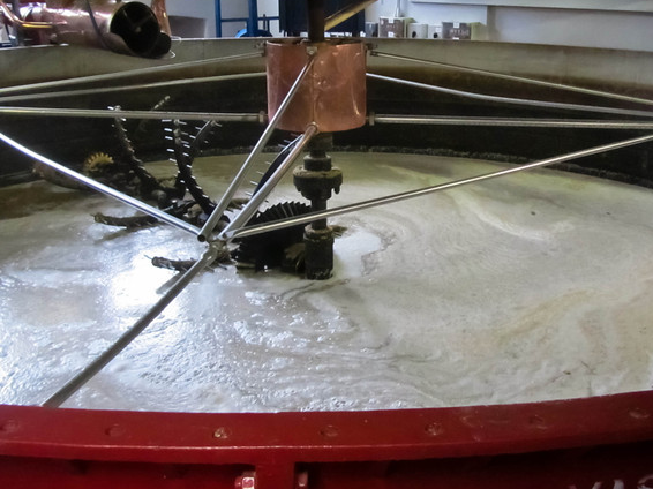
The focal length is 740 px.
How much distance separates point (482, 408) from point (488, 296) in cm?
157

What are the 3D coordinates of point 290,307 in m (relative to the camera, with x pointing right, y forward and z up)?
(-0.11, 2.35, -0.20)

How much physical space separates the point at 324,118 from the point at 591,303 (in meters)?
1.02

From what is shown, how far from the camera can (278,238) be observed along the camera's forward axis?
8.72ft

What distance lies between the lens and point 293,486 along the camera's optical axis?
32.4 inches

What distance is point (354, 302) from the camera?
2.37m

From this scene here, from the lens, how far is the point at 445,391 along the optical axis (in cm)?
190

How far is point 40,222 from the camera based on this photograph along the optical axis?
3.13 m

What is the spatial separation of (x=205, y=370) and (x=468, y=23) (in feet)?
11.9

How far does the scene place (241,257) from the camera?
2.66 meters

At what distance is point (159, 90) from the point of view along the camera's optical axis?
13.0 feet

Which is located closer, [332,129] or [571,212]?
[332,129]

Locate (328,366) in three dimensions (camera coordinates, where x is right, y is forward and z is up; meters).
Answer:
(0.01, 2.02, -0.33)

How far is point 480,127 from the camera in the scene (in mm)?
3964

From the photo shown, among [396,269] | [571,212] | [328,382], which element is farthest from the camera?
[571,212]

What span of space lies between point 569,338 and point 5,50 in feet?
9.28

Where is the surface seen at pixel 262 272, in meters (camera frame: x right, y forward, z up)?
(-0.22, 2.63, -0.10)

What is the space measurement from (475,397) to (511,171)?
0.59 metres

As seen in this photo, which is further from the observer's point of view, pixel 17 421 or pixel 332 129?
pixel 332 129

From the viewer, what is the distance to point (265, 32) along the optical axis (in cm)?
675

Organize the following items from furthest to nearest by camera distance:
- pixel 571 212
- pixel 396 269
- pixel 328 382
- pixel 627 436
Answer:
pixel 571 212, pixel 396 269, pixel 328 382, pixel 627 436

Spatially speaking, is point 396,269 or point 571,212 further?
point 571,212

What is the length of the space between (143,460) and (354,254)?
1.94 metres
